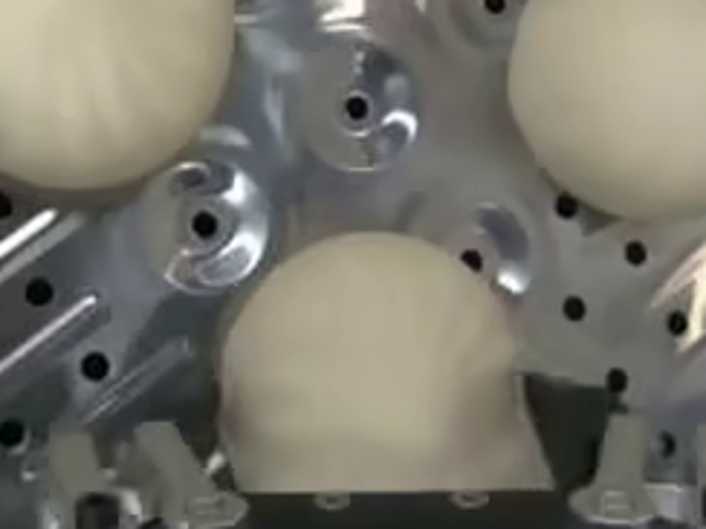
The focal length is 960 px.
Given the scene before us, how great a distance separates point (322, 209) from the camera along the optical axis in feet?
0.81

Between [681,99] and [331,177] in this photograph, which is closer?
[681,99]

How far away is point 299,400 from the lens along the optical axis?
0.24m

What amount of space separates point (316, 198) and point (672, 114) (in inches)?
3.53

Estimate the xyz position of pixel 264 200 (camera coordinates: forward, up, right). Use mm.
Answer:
(244, 17, -23)

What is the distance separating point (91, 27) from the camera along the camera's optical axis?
0.20 metres

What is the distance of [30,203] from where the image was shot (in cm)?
23.3

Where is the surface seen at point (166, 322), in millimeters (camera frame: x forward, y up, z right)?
(238, -14, -46)

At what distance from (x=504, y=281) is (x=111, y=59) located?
117 mm

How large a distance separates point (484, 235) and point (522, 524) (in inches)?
4.16

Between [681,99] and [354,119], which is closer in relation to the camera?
[681,99]

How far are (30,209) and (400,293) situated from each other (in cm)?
9.4

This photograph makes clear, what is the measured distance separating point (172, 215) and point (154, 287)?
1.9cm

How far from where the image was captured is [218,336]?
0.24 meters

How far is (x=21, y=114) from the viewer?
20.0cm

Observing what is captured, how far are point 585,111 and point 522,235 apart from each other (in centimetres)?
4.0

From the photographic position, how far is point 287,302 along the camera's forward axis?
243 millimetres

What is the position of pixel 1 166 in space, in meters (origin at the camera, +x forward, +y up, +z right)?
(0.214, 0.022, -0.080)

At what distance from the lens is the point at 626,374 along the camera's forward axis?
26.0 centimetres

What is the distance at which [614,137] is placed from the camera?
0.756 feet
